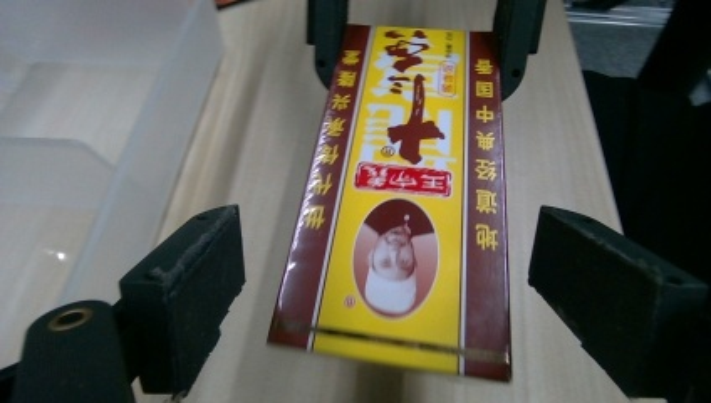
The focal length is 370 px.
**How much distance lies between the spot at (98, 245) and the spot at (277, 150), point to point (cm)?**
10.0

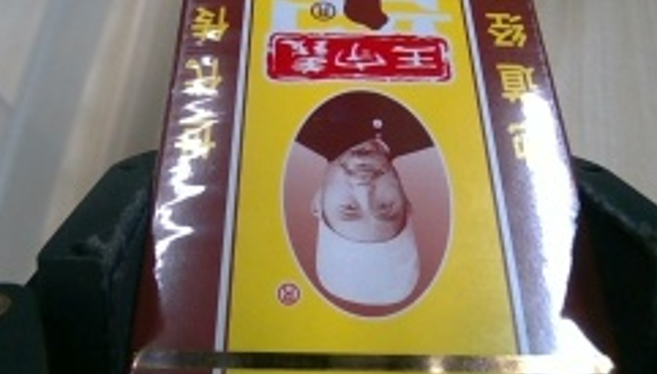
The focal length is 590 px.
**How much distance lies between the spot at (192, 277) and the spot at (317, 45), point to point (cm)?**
3.7

